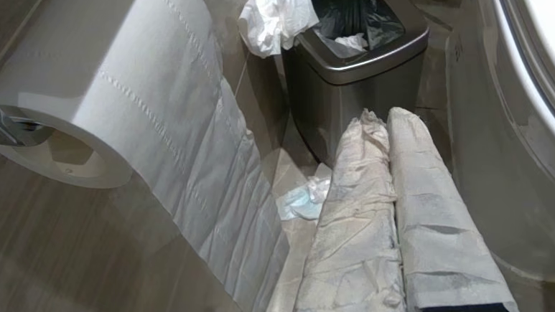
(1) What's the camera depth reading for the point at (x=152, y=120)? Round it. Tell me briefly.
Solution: The depth is 19 centimeters.
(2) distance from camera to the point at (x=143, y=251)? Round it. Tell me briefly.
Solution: It's roughly 42 centimeters from the lens.
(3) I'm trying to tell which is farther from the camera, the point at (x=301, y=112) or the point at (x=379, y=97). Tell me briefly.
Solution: The point at (x=301, y=112).
